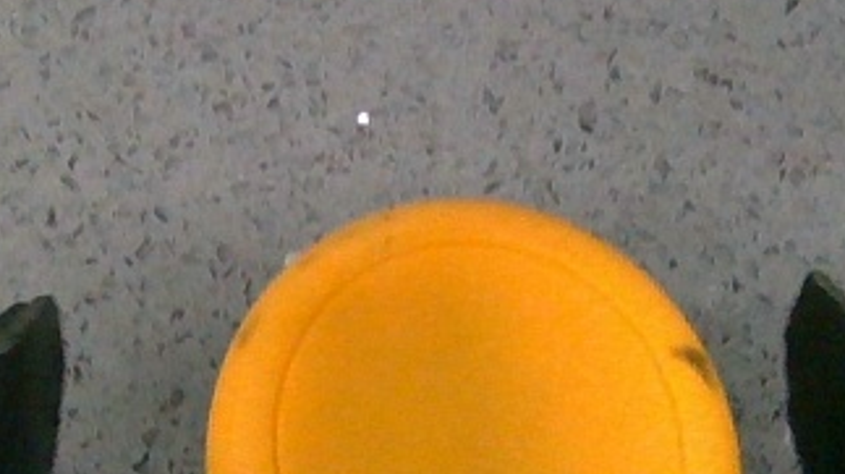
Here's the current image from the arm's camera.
my fingertips and the yellow button at (474,449), less than 0.45 inches apart? Answer in JSON. Answer: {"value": false}
